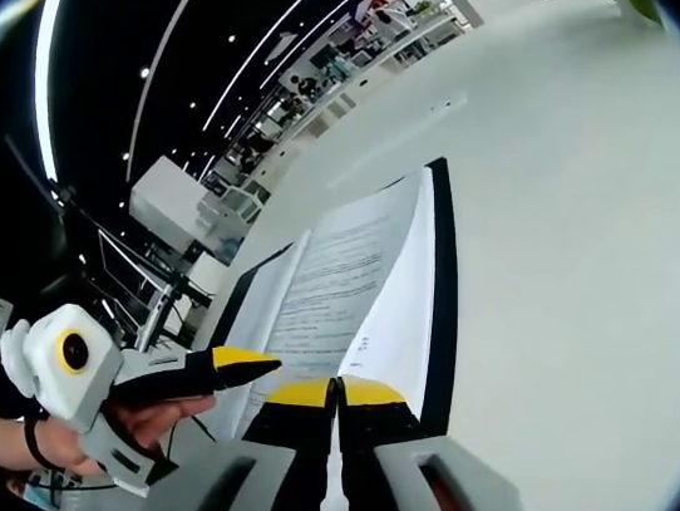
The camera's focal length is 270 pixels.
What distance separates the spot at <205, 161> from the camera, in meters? 4.82m.
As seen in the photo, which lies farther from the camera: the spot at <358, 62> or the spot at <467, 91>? The spot at <358, 62>.
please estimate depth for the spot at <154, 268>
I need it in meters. 0.60m.
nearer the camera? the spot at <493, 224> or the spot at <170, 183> The spot at <493, 224>.
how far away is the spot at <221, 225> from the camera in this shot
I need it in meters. 3.77m.
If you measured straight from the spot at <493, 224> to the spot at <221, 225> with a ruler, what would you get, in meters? 4.12m.
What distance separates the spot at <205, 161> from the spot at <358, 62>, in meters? 3.76m.
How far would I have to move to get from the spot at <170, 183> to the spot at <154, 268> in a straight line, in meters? 4.35m.
